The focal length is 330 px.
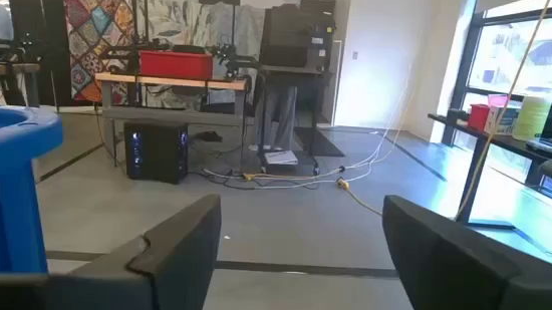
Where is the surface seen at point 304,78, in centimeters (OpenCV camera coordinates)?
(25.4, -67.8, 290.0)

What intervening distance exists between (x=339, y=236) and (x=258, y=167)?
3.907 ft

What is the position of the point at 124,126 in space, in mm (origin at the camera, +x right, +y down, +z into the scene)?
(-1216, -226, 2578)

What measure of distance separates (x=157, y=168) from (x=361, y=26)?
3.585 metres

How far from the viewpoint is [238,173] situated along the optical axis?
9.661ft

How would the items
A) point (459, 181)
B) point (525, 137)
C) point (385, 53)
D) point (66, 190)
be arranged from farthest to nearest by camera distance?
point (385, 53), point (459, 181), point (66, 190), point (525, 137)

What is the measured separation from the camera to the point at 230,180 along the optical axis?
2.858 m

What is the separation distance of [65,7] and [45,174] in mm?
3151

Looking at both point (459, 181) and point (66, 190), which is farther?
point (459, 181)

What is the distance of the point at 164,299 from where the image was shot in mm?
67

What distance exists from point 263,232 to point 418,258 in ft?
6.769

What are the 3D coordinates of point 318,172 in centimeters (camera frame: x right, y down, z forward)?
(40.9, 16.5, 311.8)

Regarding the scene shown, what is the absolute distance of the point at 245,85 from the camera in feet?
8.861

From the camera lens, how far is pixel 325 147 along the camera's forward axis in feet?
12.687

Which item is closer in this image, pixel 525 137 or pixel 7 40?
pixel 525 137

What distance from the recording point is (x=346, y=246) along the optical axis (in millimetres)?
2010

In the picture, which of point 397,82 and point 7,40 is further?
point 397,82

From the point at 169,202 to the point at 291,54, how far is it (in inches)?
64.78

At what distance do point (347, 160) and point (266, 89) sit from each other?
50.41 inches

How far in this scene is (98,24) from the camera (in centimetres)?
458.4

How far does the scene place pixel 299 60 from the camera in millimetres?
2917

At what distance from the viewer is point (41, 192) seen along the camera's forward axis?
2298mm

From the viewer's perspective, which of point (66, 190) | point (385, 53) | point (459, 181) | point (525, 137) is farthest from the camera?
point (385, 53)
